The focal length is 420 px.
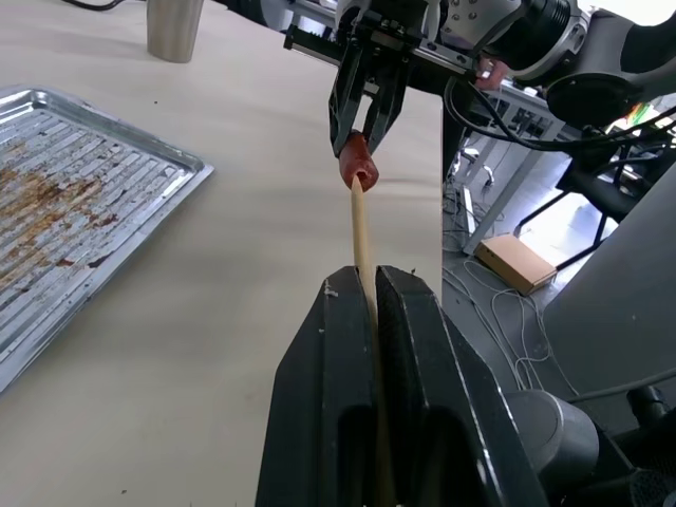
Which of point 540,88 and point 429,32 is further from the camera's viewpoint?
point 540,88

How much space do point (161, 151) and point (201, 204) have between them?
60mm

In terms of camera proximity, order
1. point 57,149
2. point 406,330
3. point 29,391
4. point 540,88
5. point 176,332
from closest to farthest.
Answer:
point 406,330 < point 29,391 < point 176,332 < point 57,149 < point 540,88

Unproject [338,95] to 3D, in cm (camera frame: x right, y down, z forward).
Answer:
(0.4, -8.6, 22.5)

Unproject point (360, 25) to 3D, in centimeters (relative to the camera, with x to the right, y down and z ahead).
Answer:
(1.6, -12.7, 22.8)

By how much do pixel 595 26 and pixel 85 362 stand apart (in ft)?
1.25

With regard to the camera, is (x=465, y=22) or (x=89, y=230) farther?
(x=465, y=22)

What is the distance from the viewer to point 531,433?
0.36m

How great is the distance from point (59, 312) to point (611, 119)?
389 mm

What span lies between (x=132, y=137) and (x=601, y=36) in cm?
34.6

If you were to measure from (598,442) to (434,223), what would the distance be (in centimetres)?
24.0

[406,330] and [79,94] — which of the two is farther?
[79,94]

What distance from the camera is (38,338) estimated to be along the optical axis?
165 millimetres

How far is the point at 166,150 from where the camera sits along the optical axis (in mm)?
298

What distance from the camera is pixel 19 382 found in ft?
0.51

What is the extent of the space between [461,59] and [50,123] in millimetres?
273

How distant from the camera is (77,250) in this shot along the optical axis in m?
0.21

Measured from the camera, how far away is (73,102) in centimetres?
29.8

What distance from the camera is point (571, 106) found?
12.77 inches

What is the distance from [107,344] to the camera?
178 mm

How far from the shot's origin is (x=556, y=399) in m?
0.37

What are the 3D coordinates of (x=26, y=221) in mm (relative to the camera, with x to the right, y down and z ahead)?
(-156, -17, 212)

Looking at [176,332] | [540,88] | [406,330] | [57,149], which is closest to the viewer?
[406,330]
